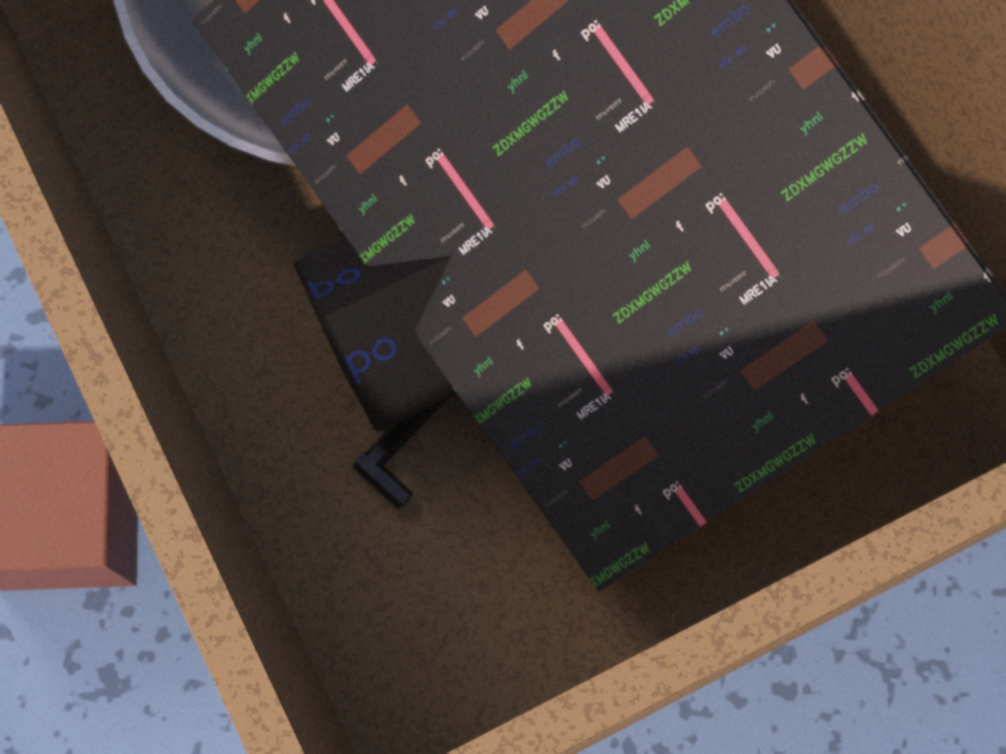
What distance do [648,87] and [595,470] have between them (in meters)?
0.110

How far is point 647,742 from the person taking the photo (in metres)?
0.500

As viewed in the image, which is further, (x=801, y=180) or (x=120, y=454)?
(x=801, y=180)

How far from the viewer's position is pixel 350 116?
1.569 ft

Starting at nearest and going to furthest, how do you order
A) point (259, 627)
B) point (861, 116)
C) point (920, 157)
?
point (259, 627) < point (861, 116) < point (920, 157)

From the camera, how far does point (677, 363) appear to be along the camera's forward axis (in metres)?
0.460

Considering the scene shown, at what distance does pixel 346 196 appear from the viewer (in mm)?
483

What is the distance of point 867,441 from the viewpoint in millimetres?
522

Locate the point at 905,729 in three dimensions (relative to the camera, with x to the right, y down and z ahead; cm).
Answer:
(12.3, 10.8, 50.2)

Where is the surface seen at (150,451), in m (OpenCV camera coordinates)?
(-0.075, 0.016, 0.349)

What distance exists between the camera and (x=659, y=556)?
20.16 inches

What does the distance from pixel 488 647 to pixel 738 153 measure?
0.171 meters

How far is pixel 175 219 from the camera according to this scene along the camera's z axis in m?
0.540

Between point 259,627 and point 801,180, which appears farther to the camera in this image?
point 801,180

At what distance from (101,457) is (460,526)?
4.44 inches

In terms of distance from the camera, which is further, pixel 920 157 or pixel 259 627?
pixel 920 157

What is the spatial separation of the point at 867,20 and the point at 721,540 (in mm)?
168

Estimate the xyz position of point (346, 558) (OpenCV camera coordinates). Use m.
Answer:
(-0.049, 0.057, 0.512)

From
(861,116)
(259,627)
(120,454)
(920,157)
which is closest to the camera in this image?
(120,454)

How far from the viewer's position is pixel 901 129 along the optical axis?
1.704 ft

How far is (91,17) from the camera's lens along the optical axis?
559 millimetres

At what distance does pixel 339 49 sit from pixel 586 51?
74 mm

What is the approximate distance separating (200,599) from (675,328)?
6.79 inches
